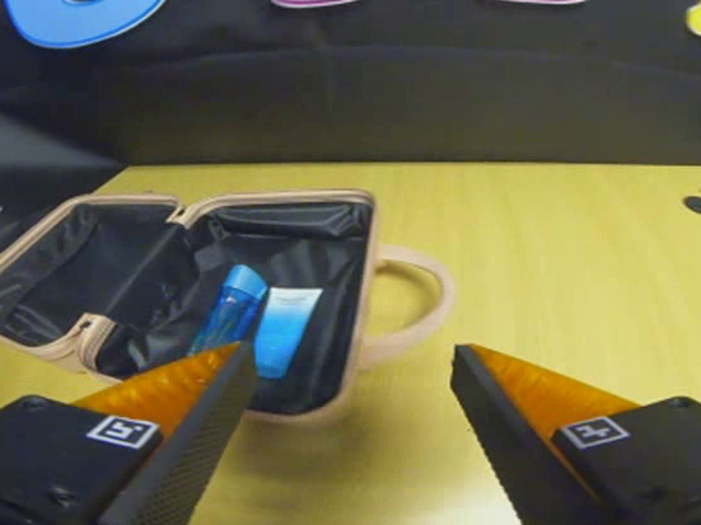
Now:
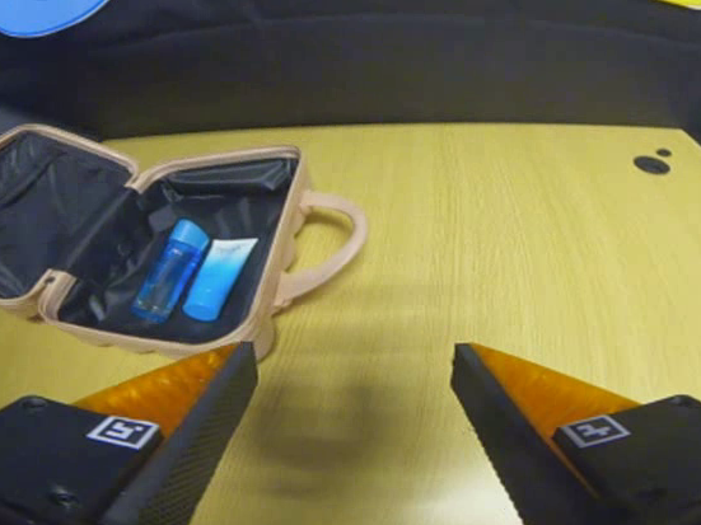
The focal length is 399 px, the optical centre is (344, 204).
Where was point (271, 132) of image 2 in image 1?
[324, 167]
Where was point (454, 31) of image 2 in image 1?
[525, 68]
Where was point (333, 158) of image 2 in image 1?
[395, 197]
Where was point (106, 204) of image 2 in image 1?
[150, 244]
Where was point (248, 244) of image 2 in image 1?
[313, 295]
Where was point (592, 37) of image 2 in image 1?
[650, 79]
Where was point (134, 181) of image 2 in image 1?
[178, 215]
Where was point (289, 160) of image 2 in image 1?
[357, 205]
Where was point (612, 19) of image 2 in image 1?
[671, 59]
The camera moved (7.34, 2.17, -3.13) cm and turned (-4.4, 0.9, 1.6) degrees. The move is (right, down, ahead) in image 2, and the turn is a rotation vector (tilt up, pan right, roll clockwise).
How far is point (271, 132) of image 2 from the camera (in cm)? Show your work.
In image 1: (324, 167)
Lens distortion: too large to triangulate
Depth ≈ 63.4 cm
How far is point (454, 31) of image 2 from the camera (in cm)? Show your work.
In image 1: (525, 68)
Lens distortion: too large to triangulate
Depth ≈ 46.4 cm
